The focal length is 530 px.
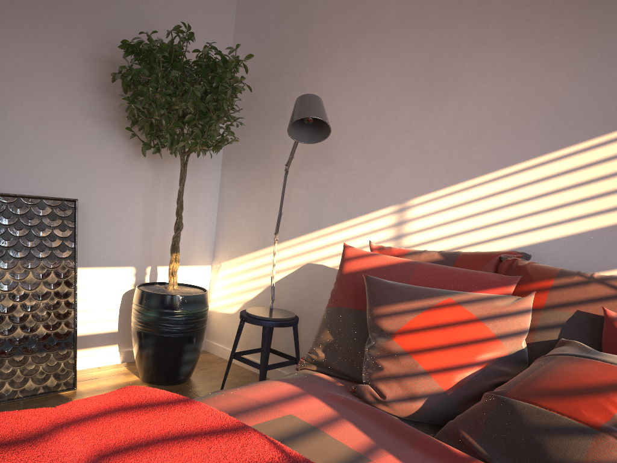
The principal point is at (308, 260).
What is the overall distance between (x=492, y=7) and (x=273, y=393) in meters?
1.98

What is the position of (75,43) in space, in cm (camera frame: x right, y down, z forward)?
(-126, -117, 288)

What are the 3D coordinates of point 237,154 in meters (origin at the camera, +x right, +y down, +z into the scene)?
(-0.48, -0.72, 3.61)

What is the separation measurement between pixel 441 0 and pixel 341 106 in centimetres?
73

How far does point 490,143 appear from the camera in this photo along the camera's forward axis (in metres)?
2.43

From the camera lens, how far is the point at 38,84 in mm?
2773

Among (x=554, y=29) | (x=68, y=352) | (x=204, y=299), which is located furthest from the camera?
(x=204, y=299)

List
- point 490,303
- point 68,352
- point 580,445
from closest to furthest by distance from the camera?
point 580,445 < point 490,303 < point 68,352

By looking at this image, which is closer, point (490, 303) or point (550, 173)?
point (490, 303)

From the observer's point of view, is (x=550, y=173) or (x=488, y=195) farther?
(x=488, y=195)

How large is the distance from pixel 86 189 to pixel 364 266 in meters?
1.77

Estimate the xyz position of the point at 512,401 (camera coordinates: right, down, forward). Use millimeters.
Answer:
(524, 362, 1369)

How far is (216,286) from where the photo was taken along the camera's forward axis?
376 cm

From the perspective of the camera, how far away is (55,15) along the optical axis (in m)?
2.78

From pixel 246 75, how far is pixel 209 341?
1.85 metres

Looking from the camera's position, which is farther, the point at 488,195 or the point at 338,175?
the point at 338,175

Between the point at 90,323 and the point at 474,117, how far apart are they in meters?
2.43

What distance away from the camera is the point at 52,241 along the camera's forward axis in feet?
9.07

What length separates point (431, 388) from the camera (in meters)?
1.63

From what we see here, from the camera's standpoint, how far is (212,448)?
1106 mm

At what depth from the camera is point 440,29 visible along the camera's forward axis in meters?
2.59

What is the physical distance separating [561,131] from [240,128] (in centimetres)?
206

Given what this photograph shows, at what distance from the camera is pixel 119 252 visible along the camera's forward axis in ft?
10.7
